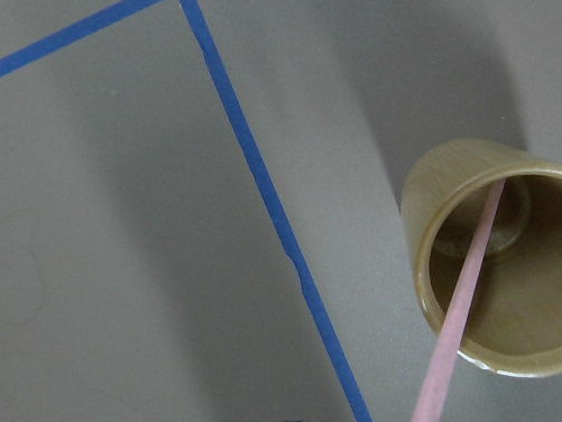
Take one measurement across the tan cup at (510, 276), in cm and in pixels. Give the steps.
Real span ≈ 8.1 cm
Endpoints: (480, 367), (548, 163)
Span in the image = sqrt((548 - 480)^2 + (367 - 163)^2) = 215 px
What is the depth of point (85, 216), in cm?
34.3
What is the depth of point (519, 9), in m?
0.30
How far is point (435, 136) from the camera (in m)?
0.31
